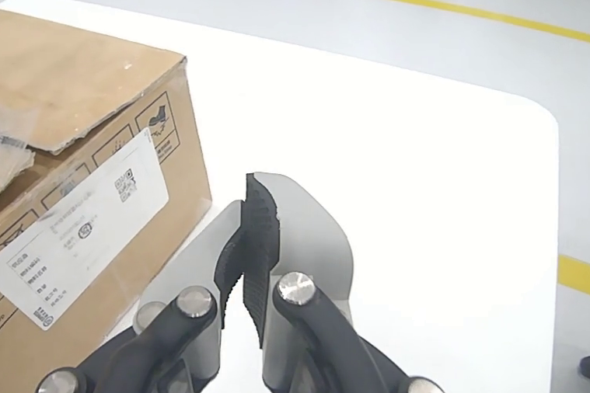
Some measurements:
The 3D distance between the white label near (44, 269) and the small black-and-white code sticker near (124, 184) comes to 7.2 centimetres.
